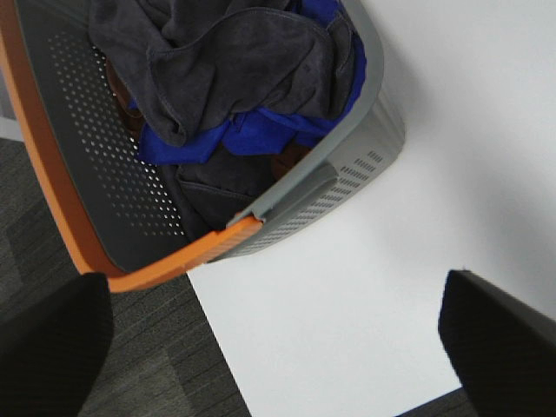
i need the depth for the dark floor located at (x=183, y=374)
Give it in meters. 1.358 m
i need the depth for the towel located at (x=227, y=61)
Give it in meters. 0.409 m
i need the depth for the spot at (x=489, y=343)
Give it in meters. 0.098 m
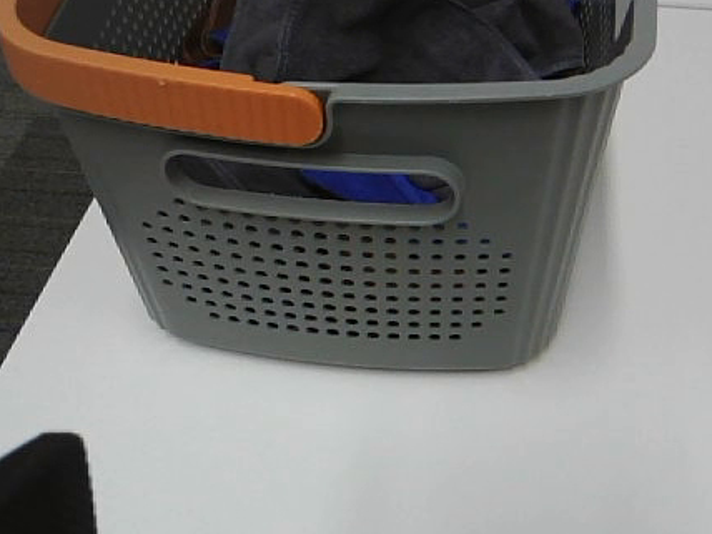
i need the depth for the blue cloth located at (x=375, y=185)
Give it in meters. 0.450 m
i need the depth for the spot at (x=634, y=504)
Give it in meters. 0.381 m
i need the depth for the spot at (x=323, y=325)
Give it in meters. 0.409 m
